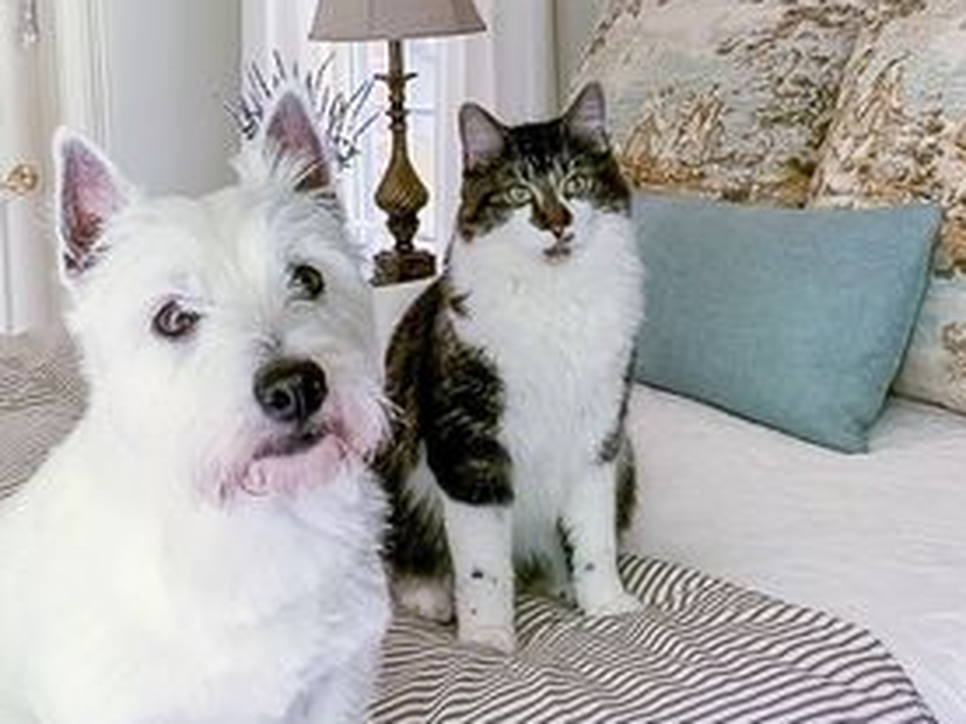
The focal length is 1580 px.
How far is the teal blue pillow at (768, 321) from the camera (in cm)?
179.1
